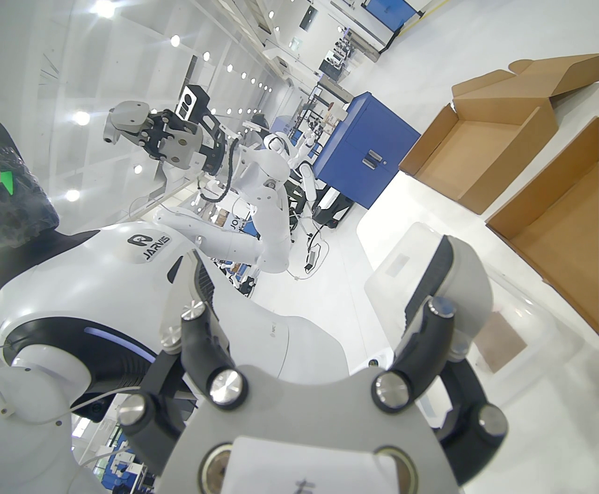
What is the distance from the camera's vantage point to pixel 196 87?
383 mm

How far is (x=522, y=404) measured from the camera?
26.7 centimetres

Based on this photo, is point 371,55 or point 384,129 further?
point 371,55

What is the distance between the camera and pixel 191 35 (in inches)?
133.55

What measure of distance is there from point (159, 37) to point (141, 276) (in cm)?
425.6

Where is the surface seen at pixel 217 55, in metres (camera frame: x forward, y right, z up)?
(4.226, -1.795, 3.510)

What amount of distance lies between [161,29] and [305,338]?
439.9 cm

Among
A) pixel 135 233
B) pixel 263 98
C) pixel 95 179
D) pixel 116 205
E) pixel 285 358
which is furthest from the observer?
pixel 263 98

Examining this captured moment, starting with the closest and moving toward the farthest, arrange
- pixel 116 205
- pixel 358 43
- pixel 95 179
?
pixel 95 179
pixel 116 205
pixel 358 43

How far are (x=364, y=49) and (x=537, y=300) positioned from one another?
592.7 centimetres

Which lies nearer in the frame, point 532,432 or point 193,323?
point 193,323

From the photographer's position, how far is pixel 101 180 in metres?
3.242

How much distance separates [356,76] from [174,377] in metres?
6.243

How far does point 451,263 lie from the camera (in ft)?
0.271

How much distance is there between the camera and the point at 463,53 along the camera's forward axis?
218.6cm

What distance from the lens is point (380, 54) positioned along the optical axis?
488.7 centimetres

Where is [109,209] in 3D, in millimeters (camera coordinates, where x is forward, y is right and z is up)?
(3643, -3443, 420)

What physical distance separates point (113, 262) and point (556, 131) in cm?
78.5

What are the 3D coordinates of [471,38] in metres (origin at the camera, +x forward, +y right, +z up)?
(2.200, 1.682, 2.032)

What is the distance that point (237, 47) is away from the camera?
4.668m

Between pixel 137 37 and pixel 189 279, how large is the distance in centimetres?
419.1

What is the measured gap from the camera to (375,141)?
1375mm
